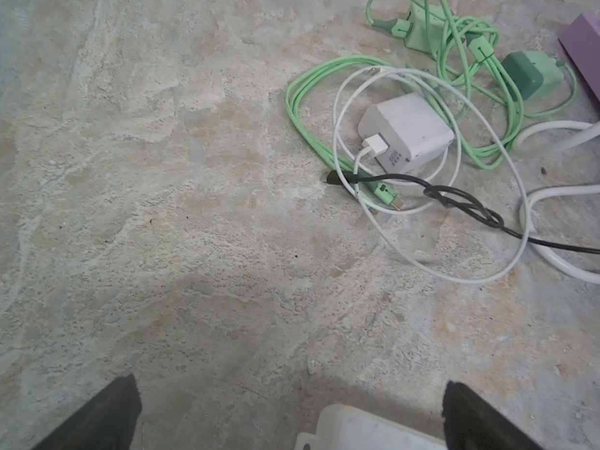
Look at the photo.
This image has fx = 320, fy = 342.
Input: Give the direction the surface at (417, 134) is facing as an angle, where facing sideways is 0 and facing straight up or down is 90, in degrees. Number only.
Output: 82
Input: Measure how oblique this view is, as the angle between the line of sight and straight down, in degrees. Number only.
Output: 29
